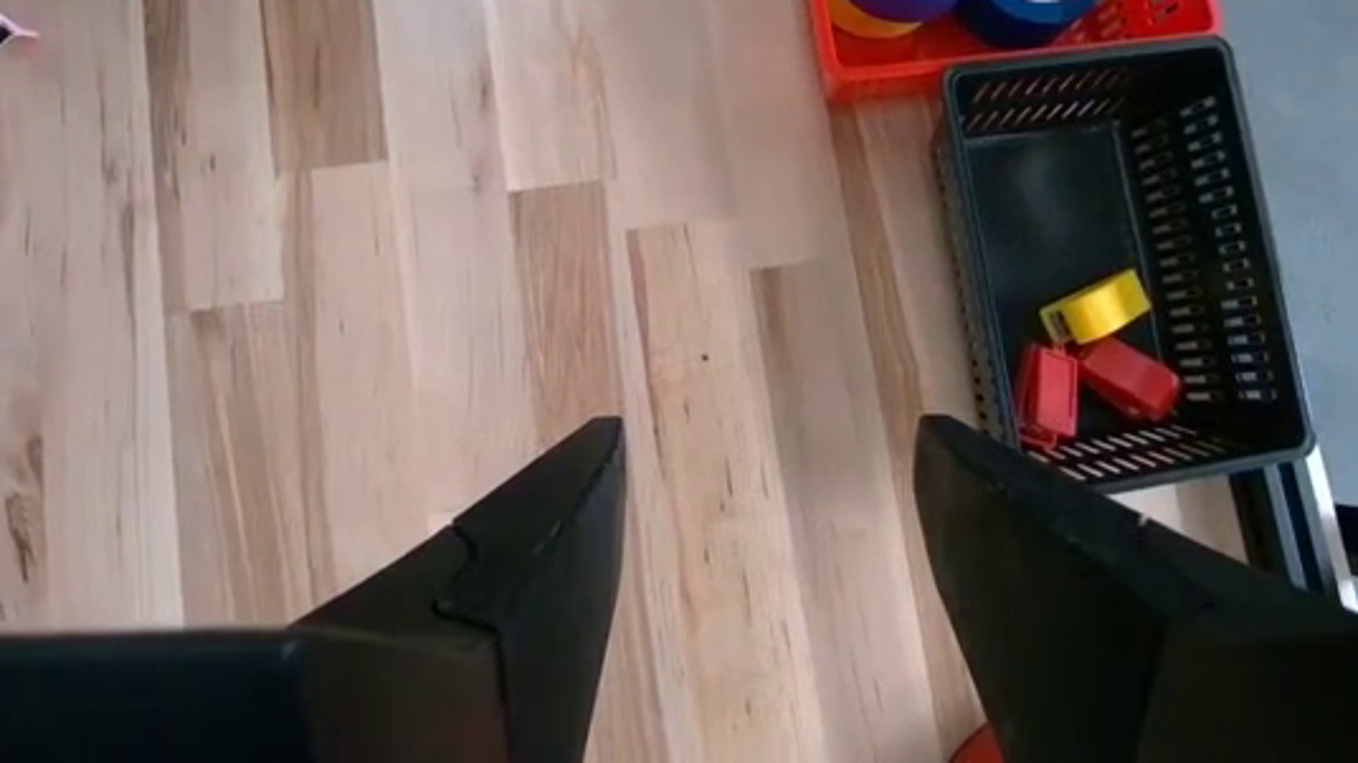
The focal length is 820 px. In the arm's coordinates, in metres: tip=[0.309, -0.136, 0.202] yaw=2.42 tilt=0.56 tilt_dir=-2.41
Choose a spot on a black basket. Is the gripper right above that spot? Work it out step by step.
Black basket: pixel (1098, 171)
Where the gripper would land: (690, 463)
Gap right in the image ≈ 0.171 m
Gap up in the image ≈ 0.121 m
Image right, in the arm's axes = (cos(yaw), sin(yaw)) = (cos(2.42), sin(2.42)) = (-0.751, 0.661)
Image up, in the arm's axes = (-sin(yaw), cos(yaw)) = (-0.661, -0.751)
Move = gap right × image right + gap up × image up = 0.171 × (-0.751, 0.661) + 0.121 × (-0.661, -0.751) = (-0.208, 0.022) m
Goal = tip + move = (0.309, -0.136) + (-0.208, 0.022) = (0.101, -0.114) m
Length of the move = √((-0.208)² + 0.022²) = 0.209 m
Lined up (within 0.02 m)? 0.209 ≥ 0.02, so no
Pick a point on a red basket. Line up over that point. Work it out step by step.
Red basket: pixel (1159, 3)
Where the gripper would land: (690, 463)
Gap right in the image ≈ 0.182 m
Gap up in the image ≈ 0.179 m
Image right, in the arm's axes = (cos(yaw), sin(yaw)) = (cos(2.42), sin(2.42)) = (-0.751, 0.661)
Image up, in the arm's axes = (-sin(yaw), cos(yaw)) = (-0.661, -0.751)
Move = gap right × image right + gap up × image up = 0.182 × (-0.751, 0.661) + 0.179 × (-0.661, -0.751) = (-0.255, -0.014) m
Goal = tip + move = (0.309, -0.136) + (-0.255, -0.014) = (0.054, -0.150) m
Length of the move = √((-0.255)² + (-0.014)²) = 0.255 m
Lined up before the move (within 0.02 m)? 0.255 ≥ 0.02, so no
